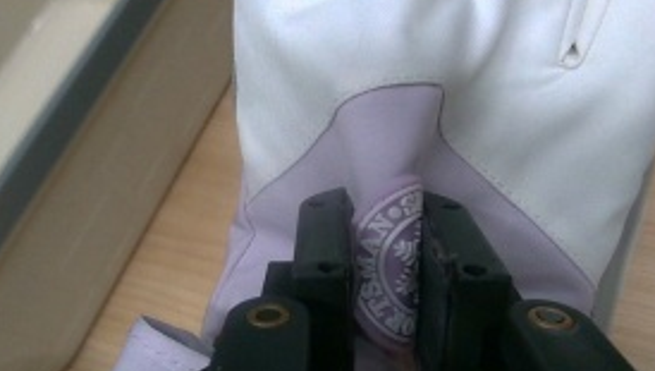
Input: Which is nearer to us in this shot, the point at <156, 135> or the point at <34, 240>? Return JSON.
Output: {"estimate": "point at <34, 240>"}
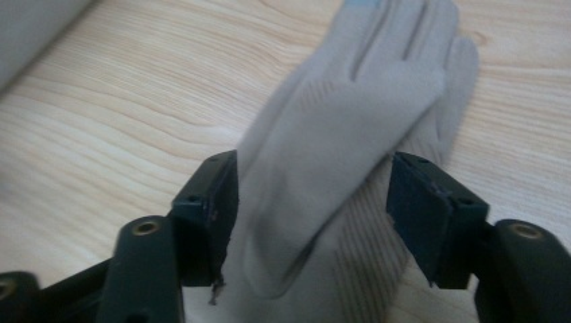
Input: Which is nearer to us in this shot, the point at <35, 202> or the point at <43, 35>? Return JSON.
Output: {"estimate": "point at <35, 202>"}
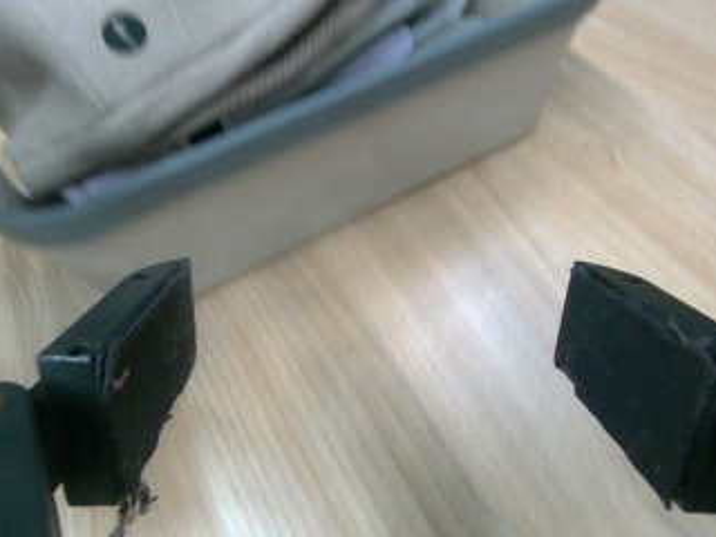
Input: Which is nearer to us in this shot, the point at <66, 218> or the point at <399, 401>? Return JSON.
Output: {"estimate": "point at <66, 218>"}
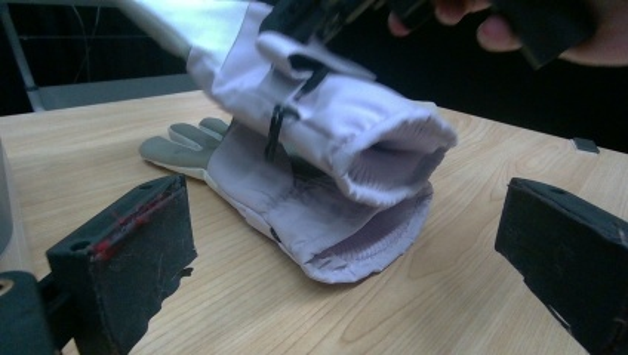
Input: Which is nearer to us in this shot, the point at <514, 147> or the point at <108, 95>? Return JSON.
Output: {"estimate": "point at <514, 147>"}
